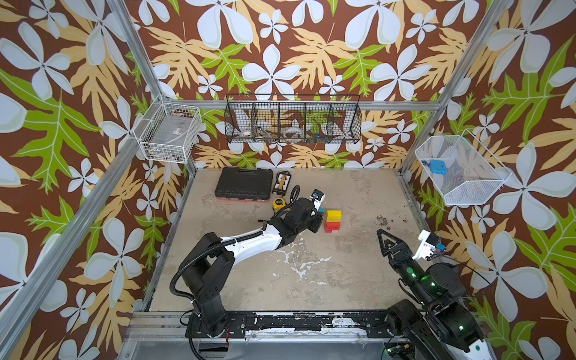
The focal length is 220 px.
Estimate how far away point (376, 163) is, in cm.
124.3
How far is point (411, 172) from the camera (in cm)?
120.6
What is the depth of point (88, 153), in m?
0.597
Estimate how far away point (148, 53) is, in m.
0.809
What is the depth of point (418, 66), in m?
0.842
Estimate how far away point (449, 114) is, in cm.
92.5
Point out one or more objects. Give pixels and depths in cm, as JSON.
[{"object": "blue object in basket", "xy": [436, 166], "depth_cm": 87.8}, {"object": "black tool case", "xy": [237, 184], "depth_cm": 110.5}, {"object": "white mesh basket", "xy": [464, 172], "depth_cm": 83.0}, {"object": "white wire basket", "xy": [168, 132], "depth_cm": 86.9}, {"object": "black wire basket", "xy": [271, 118], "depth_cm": 100.6}]
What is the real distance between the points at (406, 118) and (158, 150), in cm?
106.0
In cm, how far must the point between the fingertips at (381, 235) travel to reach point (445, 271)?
19.8
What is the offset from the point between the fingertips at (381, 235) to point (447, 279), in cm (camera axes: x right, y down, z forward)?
6.2, 5.9, -19.3
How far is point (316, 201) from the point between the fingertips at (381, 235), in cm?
22.6
